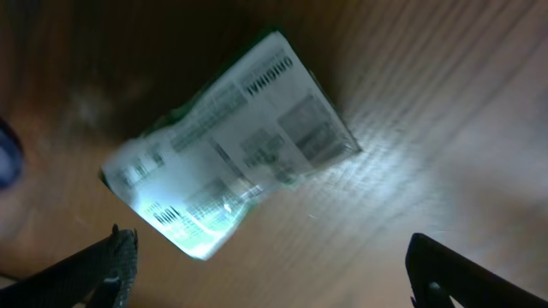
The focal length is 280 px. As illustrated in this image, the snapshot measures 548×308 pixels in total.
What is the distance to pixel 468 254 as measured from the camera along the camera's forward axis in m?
0.155

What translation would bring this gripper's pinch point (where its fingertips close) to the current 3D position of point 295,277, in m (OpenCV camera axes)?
(0.015, 0.039, 0.068)

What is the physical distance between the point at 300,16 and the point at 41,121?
0.122m

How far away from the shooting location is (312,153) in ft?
0.317

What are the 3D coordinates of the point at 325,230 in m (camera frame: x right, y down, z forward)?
(0.029, 0.042, 0.148)

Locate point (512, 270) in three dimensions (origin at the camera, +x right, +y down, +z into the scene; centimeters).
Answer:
(14.0, 6.8, 16.0)

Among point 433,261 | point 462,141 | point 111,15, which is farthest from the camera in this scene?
point 462,141

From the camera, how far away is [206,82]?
117 millimetres

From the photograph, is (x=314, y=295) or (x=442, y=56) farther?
(x=314, y=295)

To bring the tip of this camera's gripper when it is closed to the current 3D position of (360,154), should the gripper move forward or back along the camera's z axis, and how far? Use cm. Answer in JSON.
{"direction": "forward", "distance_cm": 3.5}

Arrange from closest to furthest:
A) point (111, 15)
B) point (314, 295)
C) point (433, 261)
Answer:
point (433, 261)
point (111, 15)
point (314, 295)

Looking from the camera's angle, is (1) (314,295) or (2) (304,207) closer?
(2) (304,207)

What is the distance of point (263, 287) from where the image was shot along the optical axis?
167mm

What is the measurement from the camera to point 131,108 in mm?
121

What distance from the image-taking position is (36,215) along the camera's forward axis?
0.479ft

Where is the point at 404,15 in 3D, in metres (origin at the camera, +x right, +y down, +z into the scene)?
(0.051, -0.052, 0.105)

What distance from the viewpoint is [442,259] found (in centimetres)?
7.7

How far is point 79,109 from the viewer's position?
122 millimetres

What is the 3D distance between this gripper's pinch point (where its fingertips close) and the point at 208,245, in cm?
3.3

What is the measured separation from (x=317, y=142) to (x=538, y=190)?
12.7cm

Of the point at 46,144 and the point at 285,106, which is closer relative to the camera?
the point at 285,106

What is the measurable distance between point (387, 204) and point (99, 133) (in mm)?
143

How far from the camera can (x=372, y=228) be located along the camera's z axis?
148 millimetres

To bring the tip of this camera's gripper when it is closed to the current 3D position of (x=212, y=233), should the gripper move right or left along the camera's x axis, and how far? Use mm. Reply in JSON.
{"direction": "left", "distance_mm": 23}

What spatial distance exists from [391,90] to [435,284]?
0.075m

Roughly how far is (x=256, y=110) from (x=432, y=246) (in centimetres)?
6.8

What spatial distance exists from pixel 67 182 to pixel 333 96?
13.6 centimetres
